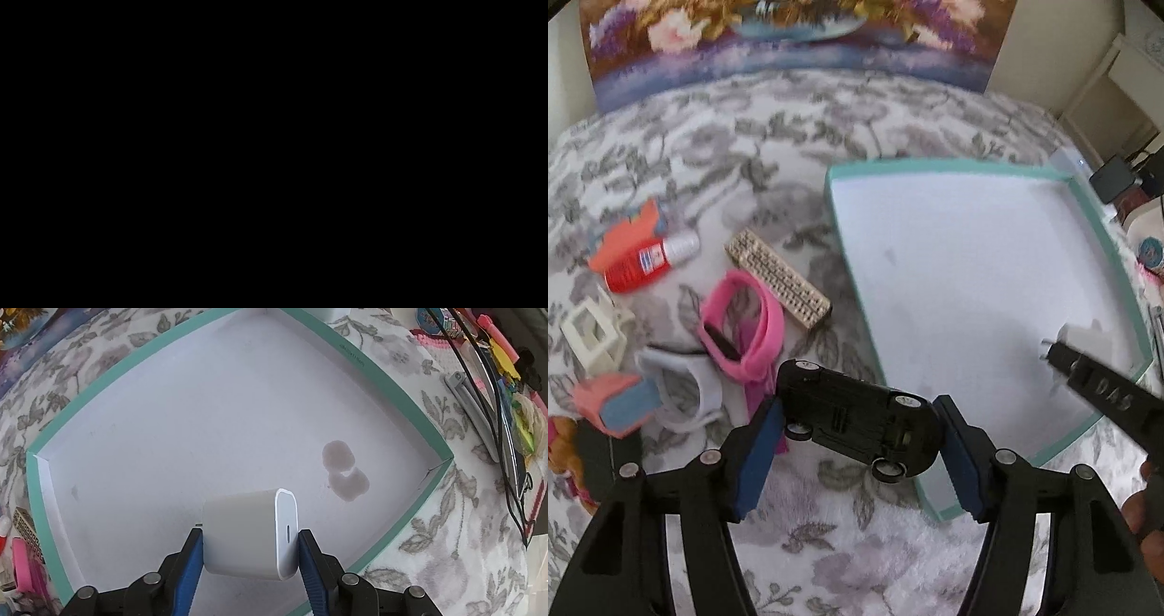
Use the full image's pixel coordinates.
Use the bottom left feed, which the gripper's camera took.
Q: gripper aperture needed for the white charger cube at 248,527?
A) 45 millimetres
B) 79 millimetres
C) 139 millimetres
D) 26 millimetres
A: A) 45 millimetres
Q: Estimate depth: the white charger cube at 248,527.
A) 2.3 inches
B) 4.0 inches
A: B) 4.0 inches
